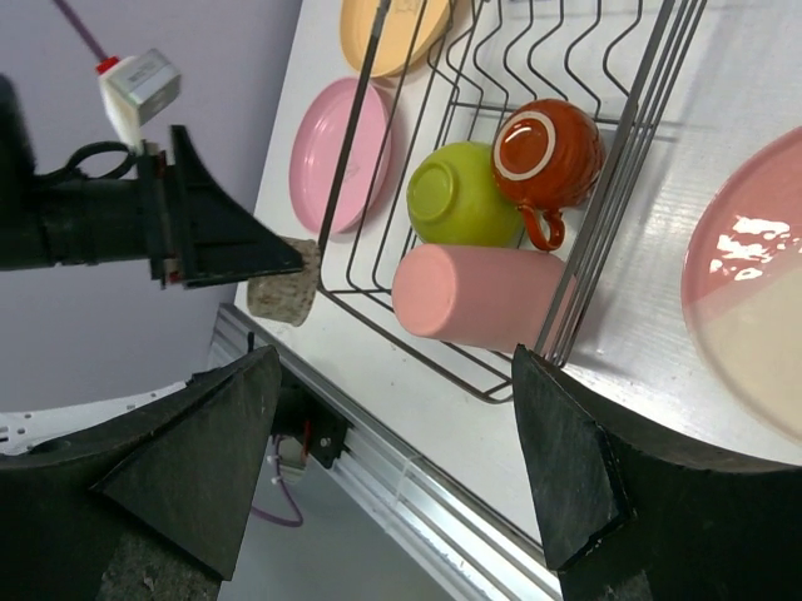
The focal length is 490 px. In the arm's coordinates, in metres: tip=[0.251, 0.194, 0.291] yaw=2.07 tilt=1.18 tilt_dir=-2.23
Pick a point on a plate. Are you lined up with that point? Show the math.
Plate: pixel (742, 276)
Where the gripper would land if lowered straight down: (688, 362)
Error right in the image ≈ 0.039 m
Error up in the image ≈ 0.056 m
Image right, in the arm's axes = (cos(yaw), sin(yaw)) = (cos(2.07), sin(2.07)) = (-0.479, 0.878)
Image up, in the arm's axes = (-sin(yaw), cos(yaw)) = (-0.878, -0.479)
Move = error right × image right + error up × image up = 0.039 × (-0.479, 0.878) + 0.056 × (-0.878, -0.479) = (-0.068, 0.007) m
Goal = tip + move = (0.251, 0.194) + (-0.068, 0.007) = (0.183, 0.201) m
Length of the move = √((-0.068)² + 0.007²) = 0.068 m
Lined up (within 0.02 m)? 0.068 ≥ 0.02, so no
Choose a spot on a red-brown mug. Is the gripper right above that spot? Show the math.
Red-brown mug: pixel (546, 147)
Where the gripper would land if lowered straight down: (688, 362)
Error right in the image ≈ -0.053 m
Error up in the image ≈ 0.149 m
Image right, in the arm's axes = (cos(yaw), sin(yaw)) = (cos(2.07), sin(2.07)) = (-0.479, 0.878)
Image up, in the arm's axes = (-sin(yaw), cos(yaw)) = (-0.878, -0.479)
Move = error right × image right + error up × image up = -0.053 × (-0.479, 0.878) + 0.149 × (-0.878, -0.479) = (-0.105, -0.118) m
Goal = tip + move = (0.251, 0.194) + (-0.105, -0.118) = (0.146, 0.076) m
Length of the move = √((-0.105)² + (-0.118)²) = 0.158 m
Lined up (within 0.02 m)? 0.158 ≥ 0.02, so no
